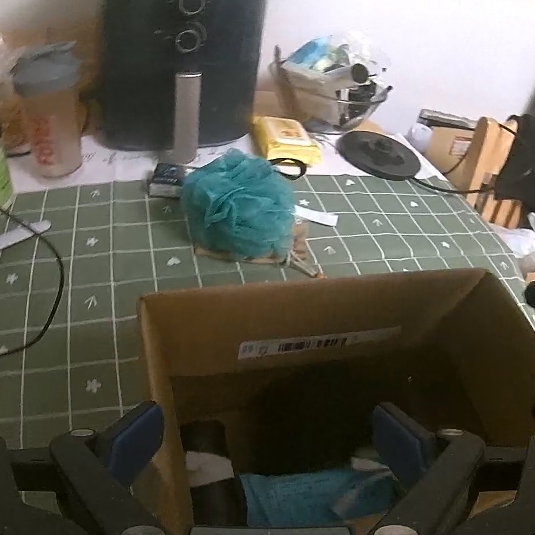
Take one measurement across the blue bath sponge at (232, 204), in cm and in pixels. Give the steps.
Real size ≈ 12.3 cm
Opposite edges: (181, 203), (293, 206)
Apparent size = √((293 - 181)² + (206 - 203)²) = 112 px
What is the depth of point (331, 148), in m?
0.710
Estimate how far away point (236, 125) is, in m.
0.638
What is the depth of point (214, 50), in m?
0.504
